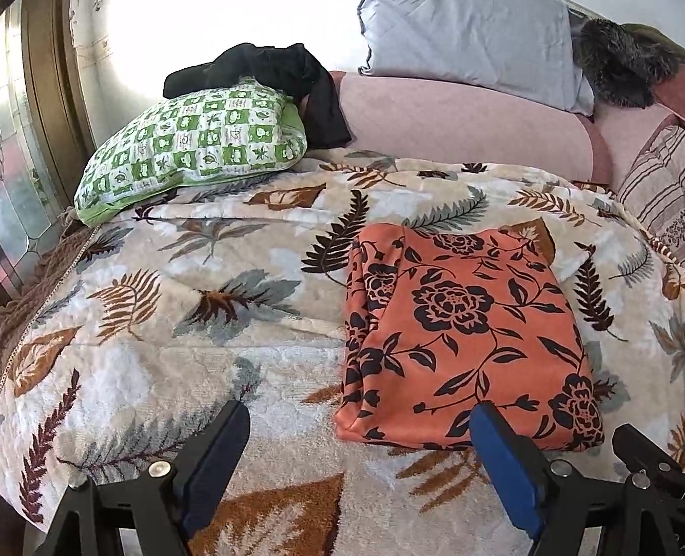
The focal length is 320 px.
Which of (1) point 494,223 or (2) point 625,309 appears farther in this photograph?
(1) point 494,223

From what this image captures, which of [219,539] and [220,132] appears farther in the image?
[220,132]

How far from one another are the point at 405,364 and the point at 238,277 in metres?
0.249

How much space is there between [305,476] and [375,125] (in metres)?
0.641

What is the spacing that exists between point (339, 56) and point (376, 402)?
894 millimetres

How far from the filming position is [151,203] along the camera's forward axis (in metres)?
0.546

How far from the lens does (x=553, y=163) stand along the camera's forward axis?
591mm

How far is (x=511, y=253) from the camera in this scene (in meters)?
0.351

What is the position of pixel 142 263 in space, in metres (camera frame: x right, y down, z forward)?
(-0.319, -0.033, 0.430)

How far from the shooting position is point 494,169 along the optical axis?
1.981ft

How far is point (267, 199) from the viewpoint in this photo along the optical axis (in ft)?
1.733

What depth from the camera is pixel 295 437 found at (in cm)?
23.1

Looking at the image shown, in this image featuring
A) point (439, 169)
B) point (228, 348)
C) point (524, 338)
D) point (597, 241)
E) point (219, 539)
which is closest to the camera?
point (219, 539)

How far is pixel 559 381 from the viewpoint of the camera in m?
0.214

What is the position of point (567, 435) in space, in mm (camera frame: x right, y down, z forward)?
(176, 117, 176)

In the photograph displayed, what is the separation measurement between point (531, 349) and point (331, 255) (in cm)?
27.4

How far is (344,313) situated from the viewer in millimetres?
338

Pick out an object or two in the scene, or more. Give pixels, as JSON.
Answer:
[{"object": "white plastered wall", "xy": [194, 12]}]
